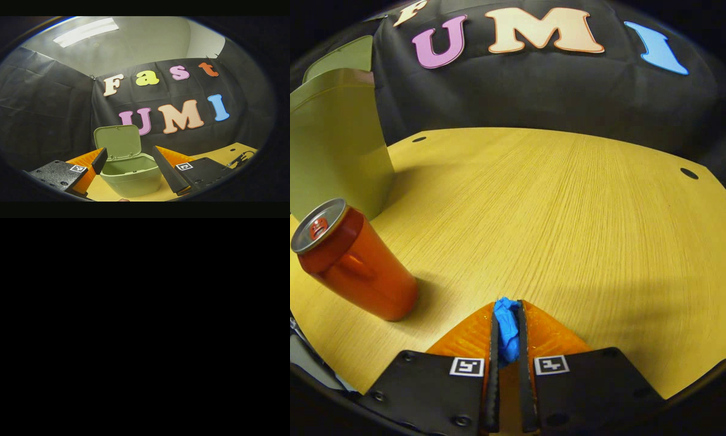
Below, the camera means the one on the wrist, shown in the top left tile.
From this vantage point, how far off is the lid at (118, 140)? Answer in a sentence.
From the lens, the lid at (118, 140) is about 36.6 centimetres away.

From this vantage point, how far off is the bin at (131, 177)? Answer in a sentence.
From the lens, the bin at (131, 177) is about 19.5 centimetres away.

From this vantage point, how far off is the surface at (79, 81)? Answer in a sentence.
From the lens, the surface at (79, 81) is about 86.7 centimetres away.

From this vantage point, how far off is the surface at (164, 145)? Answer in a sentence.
From the lens, the surface at (164, 145) is about 75.0 centimetres away.

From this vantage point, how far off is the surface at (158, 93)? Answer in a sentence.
From the lens, the surface at (158, 93) is about 85.8 centimetres away.

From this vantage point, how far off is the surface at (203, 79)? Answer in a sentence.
From the lens, the surface at (203, 79) is about 78.4 centimetres away.

